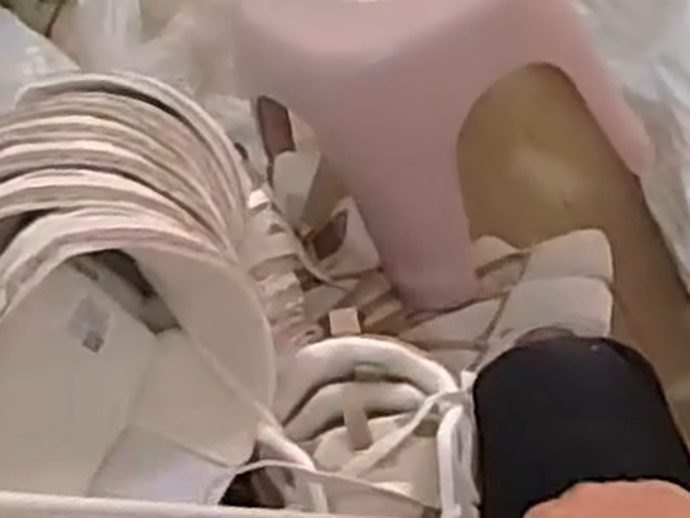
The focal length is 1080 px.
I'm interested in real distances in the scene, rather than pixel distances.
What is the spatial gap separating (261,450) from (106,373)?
8.8cm

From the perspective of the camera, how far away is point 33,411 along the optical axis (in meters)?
0.513

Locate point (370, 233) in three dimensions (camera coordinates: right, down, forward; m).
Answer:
(0.019, -0.020, 0.819)

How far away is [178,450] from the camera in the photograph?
54.8 cm

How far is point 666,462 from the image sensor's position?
58.2cm

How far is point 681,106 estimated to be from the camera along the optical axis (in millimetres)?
918

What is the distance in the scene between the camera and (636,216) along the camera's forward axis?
0.964 meters

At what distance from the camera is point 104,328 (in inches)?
21.44

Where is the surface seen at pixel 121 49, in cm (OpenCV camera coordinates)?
(-20.8, -19.6, 100.6)

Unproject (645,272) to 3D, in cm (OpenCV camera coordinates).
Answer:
(26.9, 1.2, 96.7)

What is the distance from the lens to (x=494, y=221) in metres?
1.001

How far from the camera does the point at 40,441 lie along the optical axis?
51.1 cm

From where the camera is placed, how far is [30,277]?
45.0 centimetres
